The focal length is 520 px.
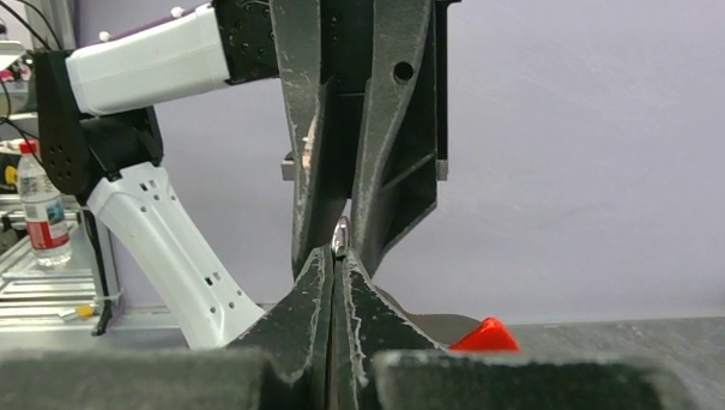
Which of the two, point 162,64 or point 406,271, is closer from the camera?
point 162,64

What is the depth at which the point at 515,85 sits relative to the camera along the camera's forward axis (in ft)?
2.350

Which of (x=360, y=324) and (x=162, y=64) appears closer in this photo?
(x=360, y=324)

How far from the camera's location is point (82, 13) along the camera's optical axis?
63.7 cm

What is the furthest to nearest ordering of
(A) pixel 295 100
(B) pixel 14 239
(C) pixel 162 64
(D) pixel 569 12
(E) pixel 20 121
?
1. (B) pixel 14 239
2. (D) pixel 569 12
3. (E) pixel 20 121
4. (C) pixel 162 64
5. (A) pixel 295 100

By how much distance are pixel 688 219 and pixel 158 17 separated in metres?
0.817

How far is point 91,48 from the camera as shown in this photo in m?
0.399

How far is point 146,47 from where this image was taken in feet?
1.217

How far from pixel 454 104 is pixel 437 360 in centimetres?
71.3

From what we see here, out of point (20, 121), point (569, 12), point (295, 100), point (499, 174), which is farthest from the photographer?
point (499, 174)

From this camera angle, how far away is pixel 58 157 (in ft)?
1.437

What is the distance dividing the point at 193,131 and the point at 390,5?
1.855ft

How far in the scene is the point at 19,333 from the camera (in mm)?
714

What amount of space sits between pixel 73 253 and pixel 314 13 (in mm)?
885

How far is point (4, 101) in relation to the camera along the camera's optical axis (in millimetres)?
633

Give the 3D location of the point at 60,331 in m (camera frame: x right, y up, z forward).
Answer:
(-0.432, -0.181, 0.720)

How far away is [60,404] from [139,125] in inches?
19.19

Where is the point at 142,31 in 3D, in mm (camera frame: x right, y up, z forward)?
(-163, 128, 372)

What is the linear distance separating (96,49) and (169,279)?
7.87 inches

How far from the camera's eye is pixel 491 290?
827 millimetres

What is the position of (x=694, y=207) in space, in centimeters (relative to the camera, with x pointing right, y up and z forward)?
(50.1, -0.4, 80.0)

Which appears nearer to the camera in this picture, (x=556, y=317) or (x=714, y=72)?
(x=714, y=72)

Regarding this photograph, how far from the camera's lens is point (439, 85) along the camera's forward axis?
0.228 metres
